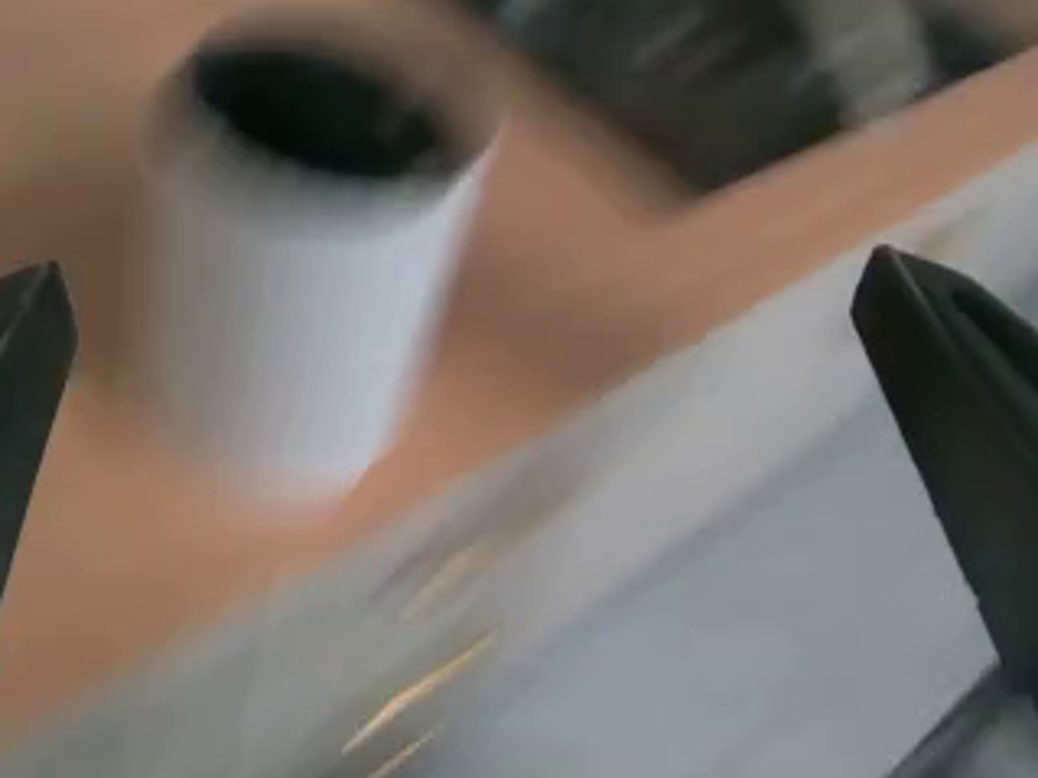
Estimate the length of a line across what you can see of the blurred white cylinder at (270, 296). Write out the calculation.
Physical span: about 20.1 cm
Edge pixels: (215, 458), (351, 64)
Span in pixels = sqrt((351 - 215)^2 + (458 - 64)^2) = 417 px
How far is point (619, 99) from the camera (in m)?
0.946
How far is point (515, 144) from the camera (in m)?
0.858
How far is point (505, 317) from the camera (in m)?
0.710
